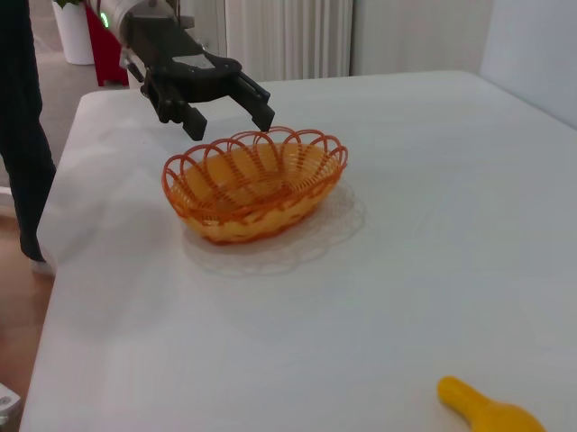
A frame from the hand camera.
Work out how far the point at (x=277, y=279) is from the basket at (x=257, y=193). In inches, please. 5.1 inches
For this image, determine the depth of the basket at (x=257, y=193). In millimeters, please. 494 millimeters
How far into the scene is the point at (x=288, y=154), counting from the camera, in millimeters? 512 millimeters
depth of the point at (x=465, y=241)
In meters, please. 0.430 meters
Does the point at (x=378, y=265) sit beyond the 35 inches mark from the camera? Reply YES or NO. NO
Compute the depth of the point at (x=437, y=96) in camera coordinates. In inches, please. 29.4 inches
